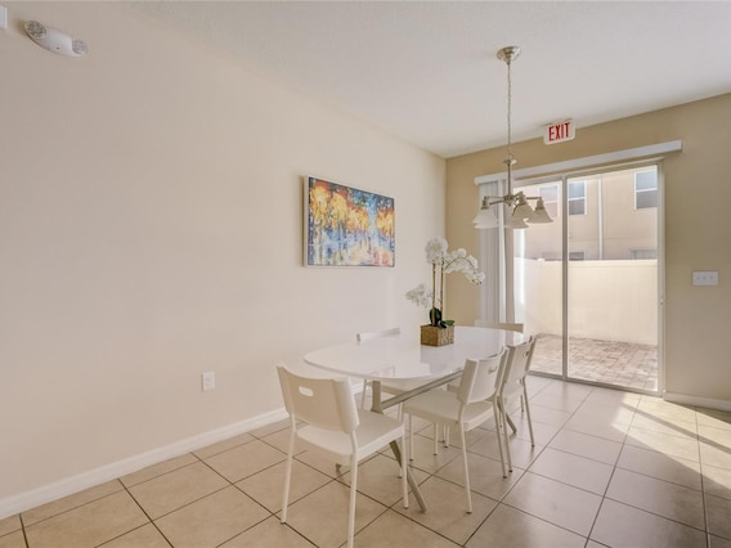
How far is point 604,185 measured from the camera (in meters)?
3.67

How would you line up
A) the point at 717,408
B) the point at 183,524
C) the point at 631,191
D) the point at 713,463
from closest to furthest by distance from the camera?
the point at 183,524 → the point at 713,463 → the point at 717,408 → the point at 631,191

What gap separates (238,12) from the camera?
2172 millimetres

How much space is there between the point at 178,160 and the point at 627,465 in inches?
136

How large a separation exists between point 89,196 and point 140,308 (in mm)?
689

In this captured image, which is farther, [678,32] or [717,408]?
[717,408]

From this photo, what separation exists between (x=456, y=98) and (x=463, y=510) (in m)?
3.04

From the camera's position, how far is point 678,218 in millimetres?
3180

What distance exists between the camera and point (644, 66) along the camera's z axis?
2586 mm

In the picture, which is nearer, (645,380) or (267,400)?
(267,400)

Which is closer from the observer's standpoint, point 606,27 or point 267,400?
point 606,27

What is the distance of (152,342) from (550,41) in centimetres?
321

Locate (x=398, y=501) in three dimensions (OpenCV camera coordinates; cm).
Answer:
(18, 119, 189)

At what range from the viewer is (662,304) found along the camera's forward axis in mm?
3296

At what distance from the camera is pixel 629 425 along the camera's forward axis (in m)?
2.73

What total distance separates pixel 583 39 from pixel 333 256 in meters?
2.42

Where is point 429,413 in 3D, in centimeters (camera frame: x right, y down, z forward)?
(36, 77, 199)

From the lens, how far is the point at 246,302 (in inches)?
110

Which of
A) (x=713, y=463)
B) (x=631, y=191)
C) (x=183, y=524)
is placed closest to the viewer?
(x=183, y=524)

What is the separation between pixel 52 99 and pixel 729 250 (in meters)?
4.88

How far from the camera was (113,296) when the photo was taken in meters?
2.17

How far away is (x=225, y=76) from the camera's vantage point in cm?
265

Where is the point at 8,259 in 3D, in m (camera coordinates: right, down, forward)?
(-1.75, -0.07, 1.85)
